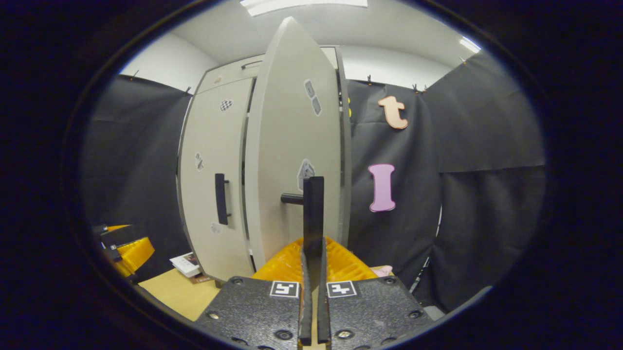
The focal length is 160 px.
Prompt: Can you tell how much farther the camera is from the surface at (438, 239) than from the surface at (261, 129)? In m, please. Return JSON.
Response: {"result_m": 0.633}

Prompt: Report the depth value at the surface at (185, 188). In m, please. Return JSON.
Response: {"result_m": 0.381}

Prompt: From where the camera stands, is the surface at (254, 167) or the surface at (202, 177) closer? Return JSON.
Response: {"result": "surface at (254, 167)"}

